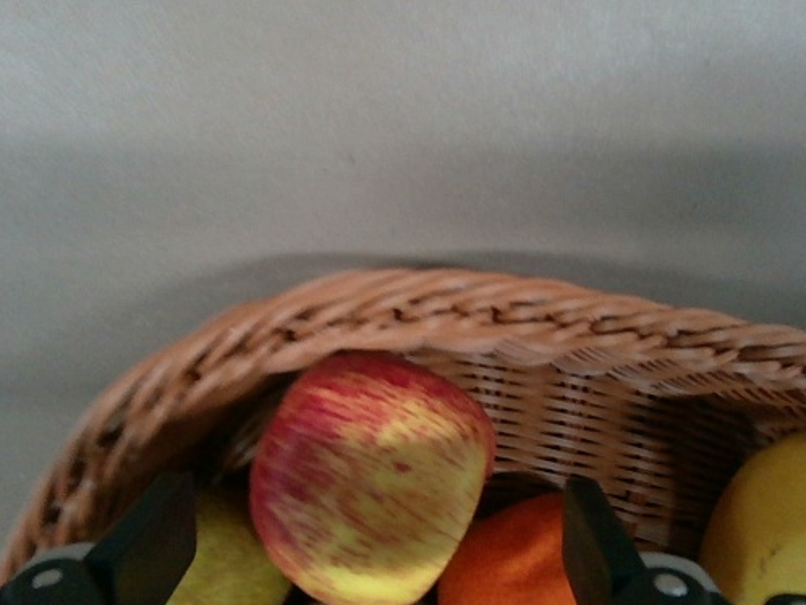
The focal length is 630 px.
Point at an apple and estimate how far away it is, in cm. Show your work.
Pixel: (373, 463)
Endpoints: (304, 591), (426, 370)
Span in the image = √((426 − 304)² + (591 − 370)²) = 252 px
Actual span ≈ 6.7 cm
Distance from the camera = focal length × actual span ÷ span in the image = 630 × 6.7 ÷ 252 = 16.8 cm
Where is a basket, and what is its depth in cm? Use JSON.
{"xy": [646, 398], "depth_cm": 24.3}
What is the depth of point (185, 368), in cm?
15.9
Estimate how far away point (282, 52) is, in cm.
20.7
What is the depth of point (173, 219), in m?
0.216
